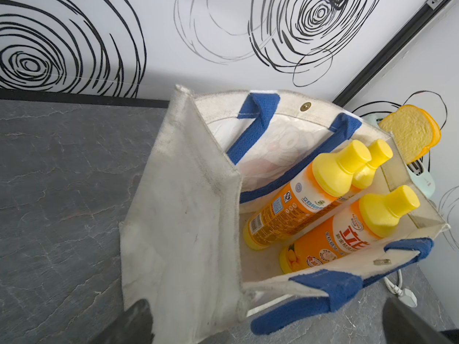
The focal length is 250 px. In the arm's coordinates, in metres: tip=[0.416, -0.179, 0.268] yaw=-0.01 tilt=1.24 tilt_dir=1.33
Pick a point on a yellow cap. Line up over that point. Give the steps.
Yellow cap: pixel (382, 209)
Going straight down, the gripper lands at: (237, 317)
Offset right in the image ≈ 0.196 m
Offset up in the image ≈ 0.129 m
Image right, in the arm's axes = (cos(yaw), sin(yaw)) = (cos(-0.01), sin(-0.01)) = (1.000, -0.010)
Image up, in the arm's axes = (-sin(yaw), cos(yaw)) = (0.010, 1.000)
Move = offset right × image right + offset up × image up = 0.196 × (1.000, -0.010) + 0.129 × (0.010, 1.000) = (0.197, 0.127) m
New position = tip + move = (0.416, -0.179) + (0.197, 0.127) = (0.613, -0.052) m
Distance to move = √(0.197² + 0.127²) = 0.234 m
Lined up to begin with (within 0.02 m)? 0.234 ≥ 0.02, so no
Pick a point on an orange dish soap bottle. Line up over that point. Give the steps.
Orange dish soap bottle: pixel (321, 183)
Going straight down, the gripper lands at: (237, 317)
Offset right in the image ≈ 0.122 m
Offset up in the image ≈ 0.148 m
Image right, in the arm's axes = (cos(yaw), sin(yaw)) = (cos(-0.01), sin(-0.01)) = (1.000, -0.010)
Image up, in the arm's axes = (-sin(yaw), cos(yaw)) = (0.010, 1.000)
Move = offset right × image right + offset up × image up = 0.122 × (1.000, -0.010) + 0.148 × (0.010, 1.000) = (0.123, 0.147) m
New position = tip + move = (0.416, -0.179) + (0.123, 0.147) = (0.539, -0.032) m
Distance to move = √(0.123² + 0.147²) = 0.192 m
Lined up to begin with (within 0.02 m)? 0.192 ≥ 0.02, so no
